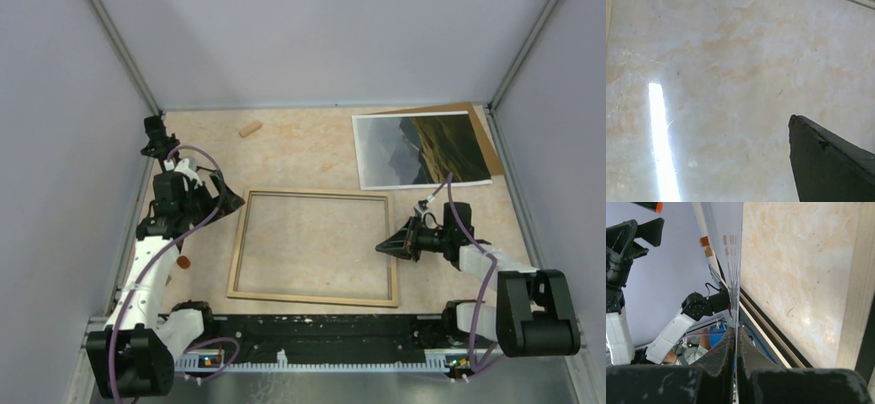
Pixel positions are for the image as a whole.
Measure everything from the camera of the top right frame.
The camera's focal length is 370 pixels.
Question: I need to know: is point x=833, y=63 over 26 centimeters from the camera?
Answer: Yes.

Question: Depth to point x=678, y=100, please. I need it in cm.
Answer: 30.8

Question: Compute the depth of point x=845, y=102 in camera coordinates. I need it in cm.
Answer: 45.6

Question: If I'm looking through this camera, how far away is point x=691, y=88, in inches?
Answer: 12.4

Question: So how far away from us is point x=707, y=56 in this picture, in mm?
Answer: 320

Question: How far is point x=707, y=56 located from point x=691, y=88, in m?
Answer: 0.031

